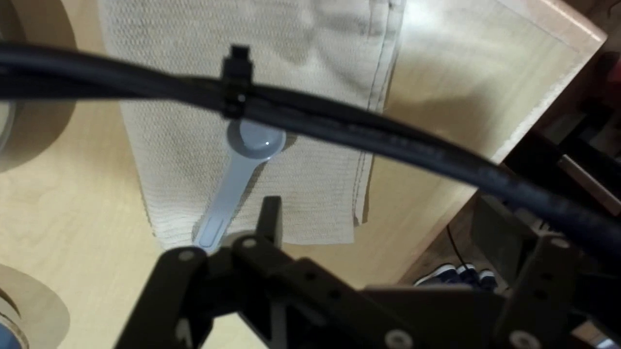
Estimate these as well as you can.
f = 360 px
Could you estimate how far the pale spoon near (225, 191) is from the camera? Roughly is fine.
27 centimeters
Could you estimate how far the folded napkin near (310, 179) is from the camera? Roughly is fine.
30 centimeters
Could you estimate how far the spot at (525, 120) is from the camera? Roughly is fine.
33 centimeters
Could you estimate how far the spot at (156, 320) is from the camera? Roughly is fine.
8 centimeters
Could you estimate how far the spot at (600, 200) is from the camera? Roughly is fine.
51 centimeters
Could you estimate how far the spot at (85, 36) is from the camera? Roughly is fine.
21 centimeters
